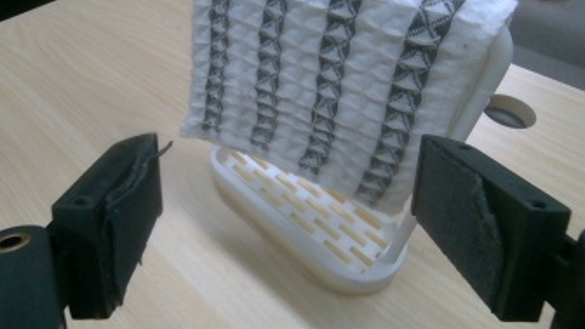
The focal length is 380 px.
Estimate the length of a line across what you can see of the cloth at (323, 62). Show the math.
Real span ~ 13.7 cm
Edge pixels: (193, 17), (458, 109)
Span in pixels = sqrt((458 - 193)**2 + (109 - 17)**2) = 281 px
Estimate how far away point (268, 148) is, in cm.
22.7
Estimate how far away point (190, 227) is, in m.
0.287
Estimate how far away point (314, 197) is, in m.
0.290
